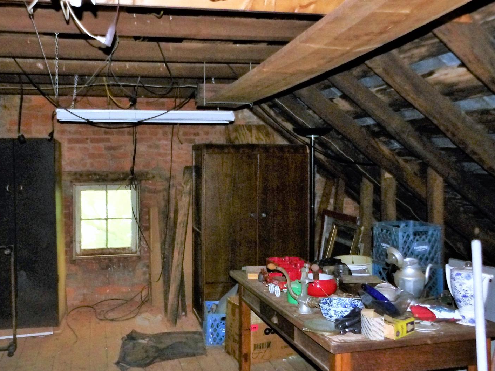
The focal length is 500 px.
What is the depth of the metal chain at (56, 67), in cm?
220.8
